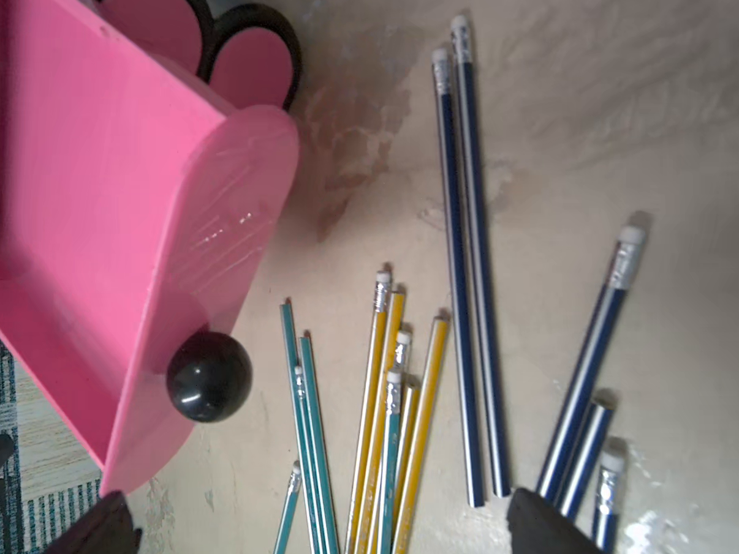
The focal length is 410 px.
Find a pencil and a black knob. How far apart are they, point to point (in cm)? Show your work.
Pencil: at (382, 276), depth ≈ 21.5 cm
Black knob: at (210, 370), depth ≈ 14.4 cm
Offset in the image plane ≈ 7.7 cm
Depth offset = 21.5 − 14.4 = 7.1 cm
Total distance = √(offset in the image plane² + depth offset²) = √(7.7² + 7.1²) = 10.5 cm
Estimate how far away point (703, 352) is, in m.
0.129
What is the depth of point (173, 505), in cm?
45.5
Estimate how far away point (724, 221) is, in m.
0.124
